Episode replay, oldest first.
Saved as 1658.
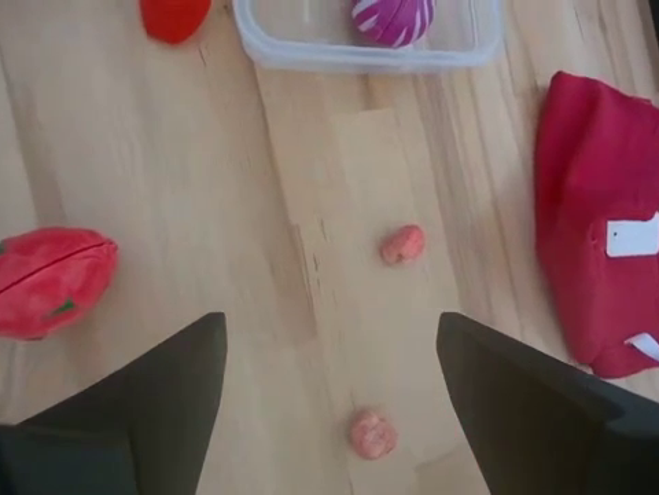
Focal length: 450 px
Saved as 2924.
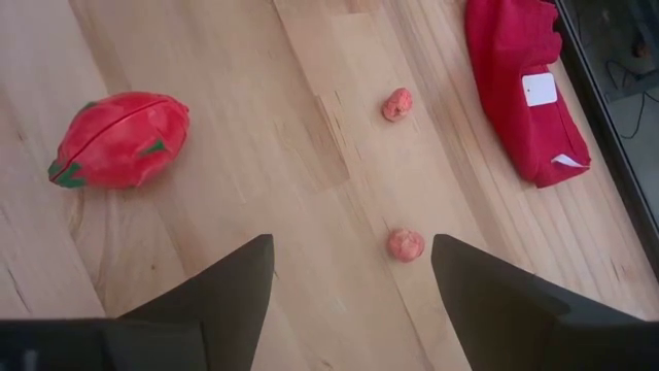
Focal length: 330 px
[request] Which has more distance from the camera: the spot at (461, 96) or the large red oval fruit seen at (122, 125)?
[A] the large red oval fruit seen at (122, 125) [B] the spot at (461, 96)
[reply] [B]
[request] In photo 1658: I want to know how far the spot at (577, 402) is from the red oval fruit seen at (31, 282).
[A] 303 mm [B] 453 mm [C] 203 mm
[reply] [C]
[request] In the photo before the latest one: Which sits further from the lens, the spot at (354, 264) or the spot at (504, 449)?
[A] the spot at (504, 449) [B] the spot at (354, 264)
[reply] [B]
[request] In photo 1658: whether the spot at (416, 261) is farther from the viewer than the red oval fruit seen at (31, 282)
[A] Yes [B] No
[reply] [A]
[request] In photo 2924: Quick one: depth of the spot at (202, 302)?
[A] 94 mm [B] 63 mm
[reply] [B]
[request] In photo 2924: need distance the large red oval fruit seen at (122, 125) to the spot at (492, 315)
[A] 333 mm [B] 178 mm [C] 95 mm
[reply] [B]
